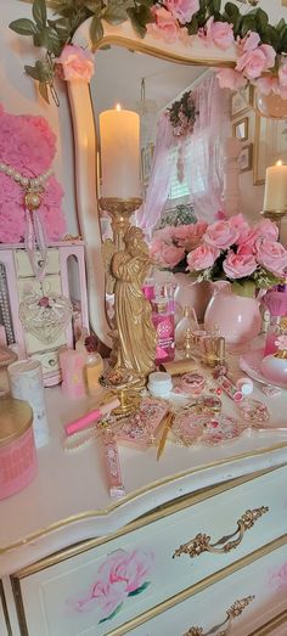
the pink ribbon at pixel (35, 243) camera distance ... 26.9 inches
Distance (the pink vase at pixel (232, 315), the lipstick tube at pixel (112, 466)) ... 17.8 inches
depth of the perfume bottle at pixel (163, 330) ... 31.0 inches
the pink vase at pixel (232, 315) distance from lens ... 34.2 inches
the white pillar candle at pixel (119, 153) range from camera ... 25.8 inches
